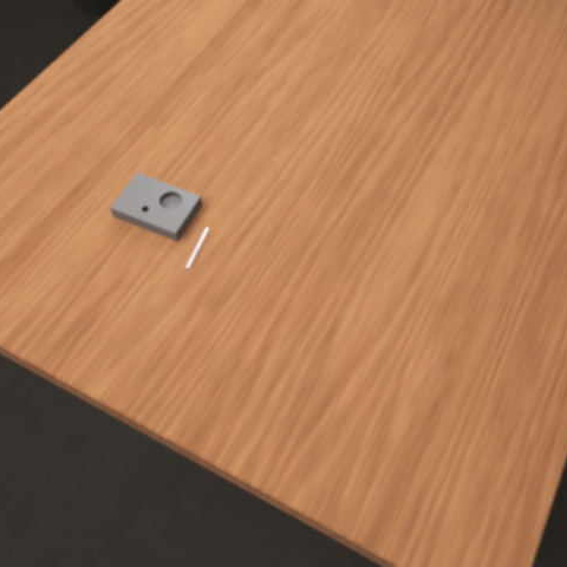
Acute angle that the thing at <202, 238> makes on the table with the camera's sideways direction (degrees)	71
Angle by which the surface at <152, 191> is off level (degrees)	0
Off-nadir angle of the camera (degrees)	31
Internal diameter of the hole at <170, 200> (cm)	2.2
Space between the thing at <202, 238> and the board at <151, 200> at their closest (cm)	1.7
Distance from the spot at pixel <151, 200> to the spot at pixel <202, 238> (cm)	6.4
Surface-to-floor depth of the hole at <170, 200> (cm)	0.7
